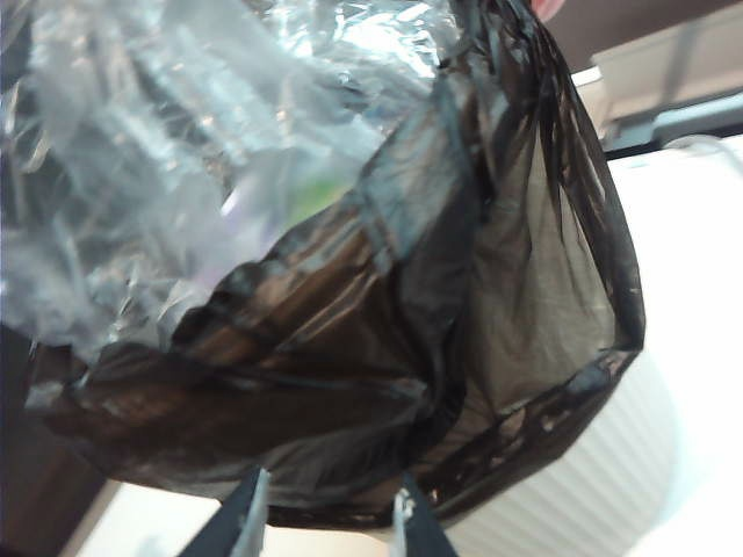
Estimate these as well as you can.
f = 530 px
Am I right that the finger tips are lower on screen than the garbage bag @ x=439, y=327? yes
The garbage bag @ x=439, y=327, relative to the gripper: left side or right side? right
